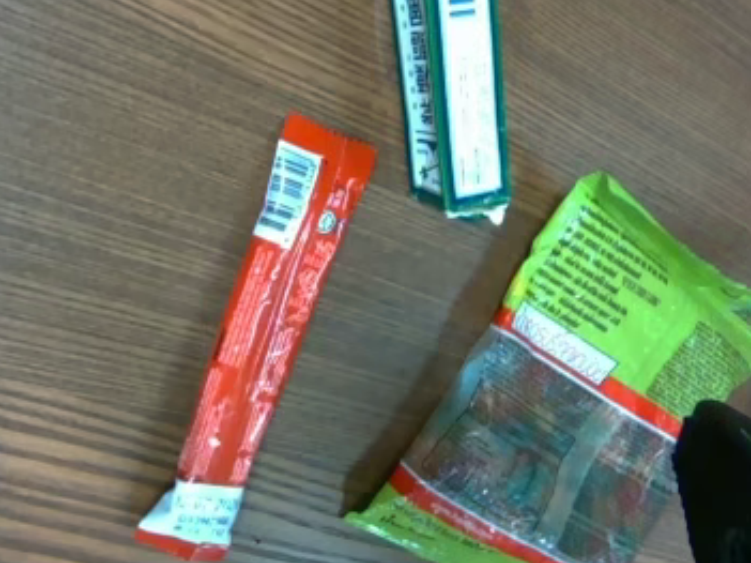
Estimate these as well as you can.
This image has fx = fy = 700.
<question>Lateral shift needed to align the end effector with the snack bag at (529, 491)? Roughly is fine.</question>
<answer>right by 0.08 m</answer>
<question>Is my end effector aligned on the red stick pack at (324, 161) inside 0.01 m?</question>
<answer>nope</answer>
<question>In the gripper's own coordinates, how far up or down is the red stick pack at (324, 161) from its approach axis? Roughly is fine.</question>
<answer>down by 0.02 m</answer>
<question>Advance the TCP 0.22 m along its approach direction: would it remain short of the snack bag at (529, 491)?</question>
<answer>nope</answer>
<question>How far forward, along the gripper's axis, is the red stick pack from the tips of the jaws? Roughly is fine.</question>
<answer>0.15 m</answer>
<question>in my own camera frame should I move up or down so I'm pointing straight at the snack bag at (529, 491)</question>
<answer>down</answer>
